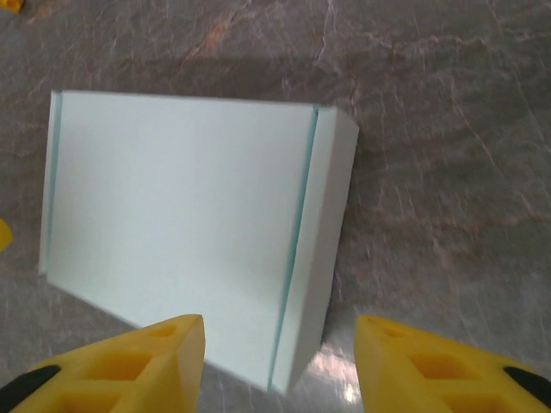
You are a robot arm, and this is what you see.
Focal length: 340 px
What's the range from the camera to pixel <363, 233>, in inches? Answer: 5.7 inches
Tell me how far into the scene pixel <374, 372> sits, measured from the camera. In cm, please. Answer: 7.6 centimetres
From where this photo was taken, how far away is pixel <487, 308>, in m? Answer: 0.124 metres
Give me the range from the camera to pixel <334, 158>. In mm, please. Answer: 116 millimetres
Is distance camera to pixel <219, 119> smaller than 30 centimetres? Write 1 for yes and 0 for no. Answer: 1
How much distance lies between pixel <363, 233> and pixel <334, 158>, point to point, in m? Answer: 0.044 metres
